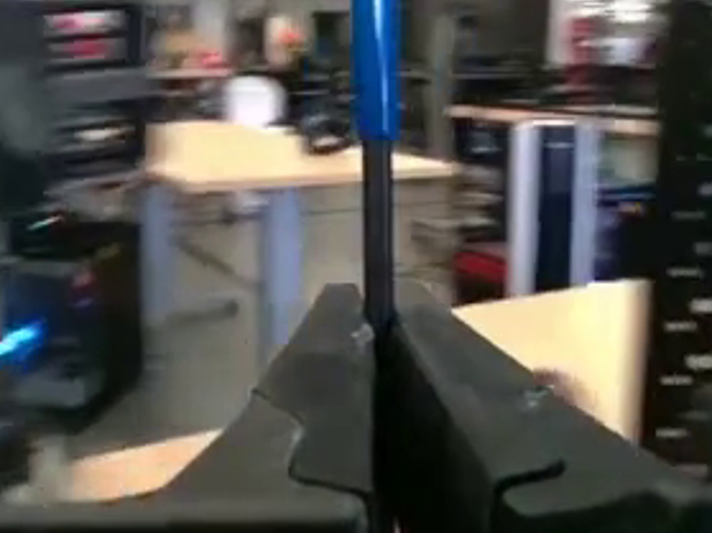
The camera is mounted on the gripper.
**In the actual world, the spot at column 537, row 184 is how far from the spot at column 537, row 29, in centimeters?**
217.6

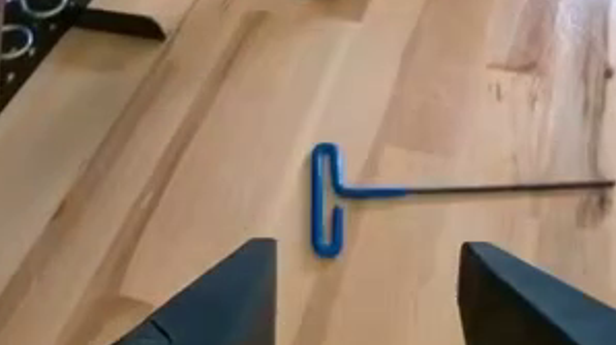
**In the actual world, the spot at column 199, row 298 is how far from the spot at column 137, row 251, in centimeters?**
30.5

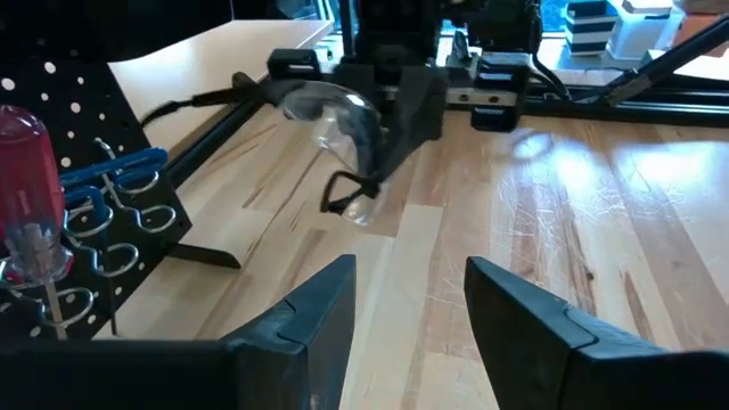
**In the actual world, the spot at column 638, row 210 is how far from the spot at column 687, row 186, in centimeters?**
7.9

